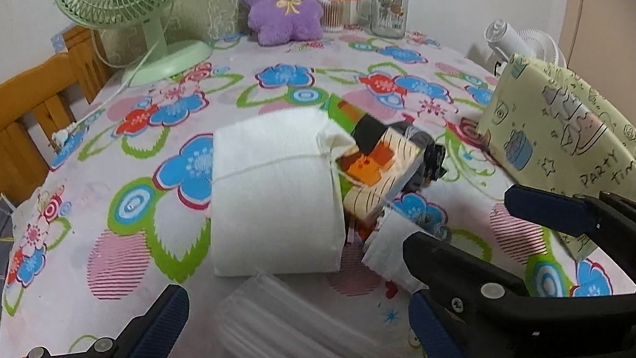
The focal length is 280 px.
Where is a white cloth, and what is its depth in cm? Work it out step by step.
Pixel: (276, 205)
Edges: (282, 110), (282, 273)
Apparent size = 273 - 110 = 163 px
Real size ≈ 8.5 cm
Depth = focal length · real size / apparent size = 280 · 8.5 / 163 = 14.6 cm
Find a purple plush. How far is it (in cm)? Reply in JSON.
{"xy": [286, 13], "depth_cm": 37.6}
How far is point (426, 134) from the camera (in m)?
0.169
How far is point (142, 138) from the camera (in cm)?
24.6
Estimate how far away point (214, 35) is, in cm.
48.2
